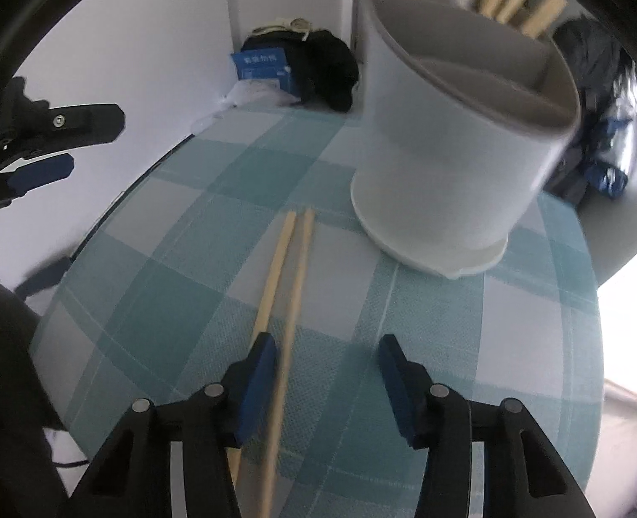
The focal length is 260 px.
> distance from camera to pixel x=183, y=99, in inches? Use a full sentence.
Looking through the camera, pixel x=183, y=99 is about 32.3 in away.
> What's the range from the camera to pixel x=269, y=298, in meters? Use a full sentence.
The z-distance from the camera to pixel x=269, y=298 is 0.136 m.
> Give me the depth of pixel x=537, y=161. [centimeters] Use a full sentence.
From the viewpoint of this photo, pixel x=537, y=161 is 7.2 cm away.
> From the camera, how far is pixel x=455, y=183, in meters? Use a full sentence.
From where the picture was taken, pixel x=455, y=183 is about 0.093 m away.
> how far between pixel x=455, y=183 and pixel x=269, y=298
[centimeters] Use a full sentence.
Pixel x=269, y=298 lies at a distance from pixel x=455, y=183 of about 10.7 cm.
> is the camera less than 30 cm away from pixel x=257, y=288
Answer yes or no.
Yes
